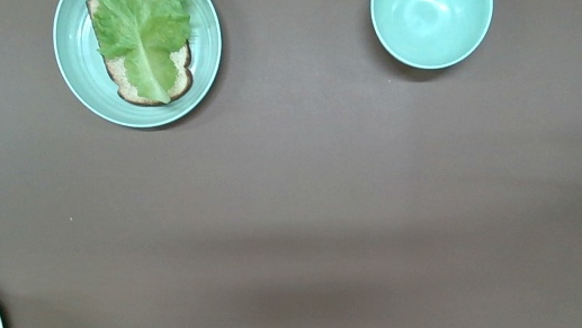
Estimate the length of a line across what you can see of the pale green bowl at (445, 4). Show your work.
Actual span ~ 13.5 cm
Opposite edges: (370, 4), (492, 4)
Span in the image = 492 - 370 = 122 px
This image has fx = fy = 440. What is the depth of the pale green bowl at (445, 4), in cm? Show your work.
Distance from the camera = focal length * actual span / span in the image = 440 * 13.5 / 122 = 48.7 cm
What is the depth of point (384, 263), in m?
0.573
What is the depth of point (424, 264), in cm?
57.3
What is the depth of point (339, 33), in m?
0.534
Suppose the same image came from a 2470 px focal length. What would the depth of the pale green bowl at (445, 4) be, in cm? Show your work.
Distance from the camera = focal length * actual span / span in the image = 2470 * 13.5 / 122 = 273.3 cm
